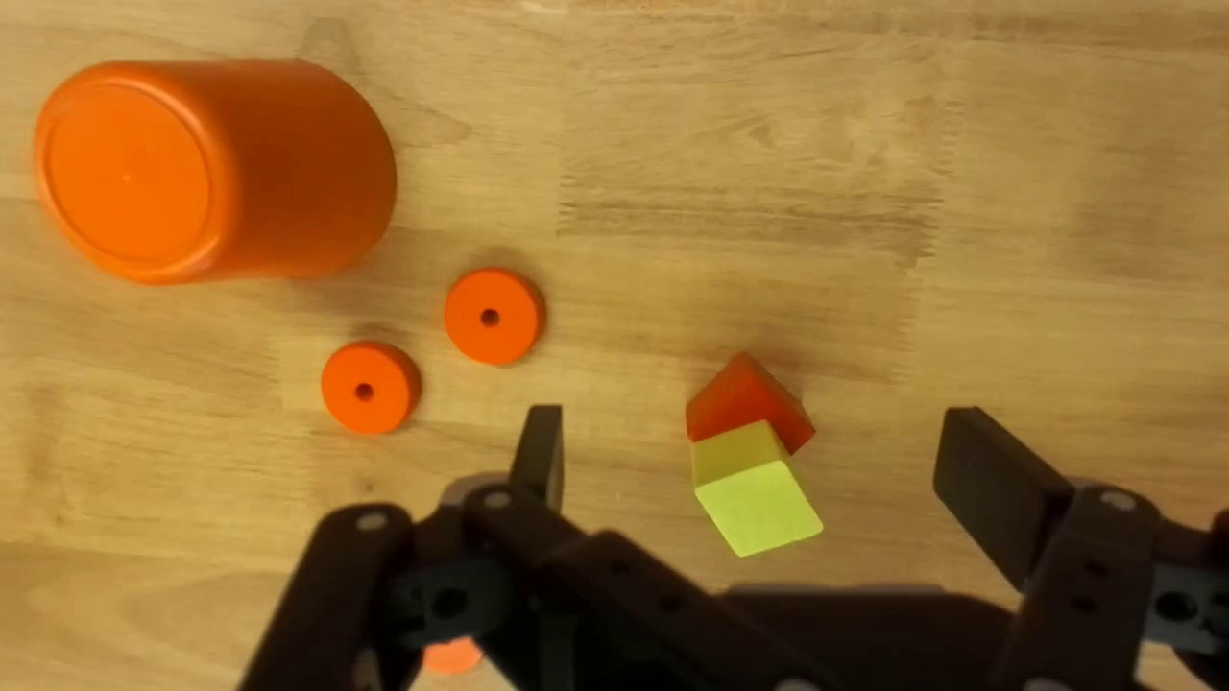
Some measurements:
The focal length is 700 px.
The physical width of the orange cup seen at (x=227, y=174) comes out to 60 mm.
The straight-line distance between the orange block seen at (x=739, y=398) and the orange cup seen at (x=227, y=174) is 166 mm.
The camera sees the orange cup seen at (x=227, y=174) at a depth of 183 mm.
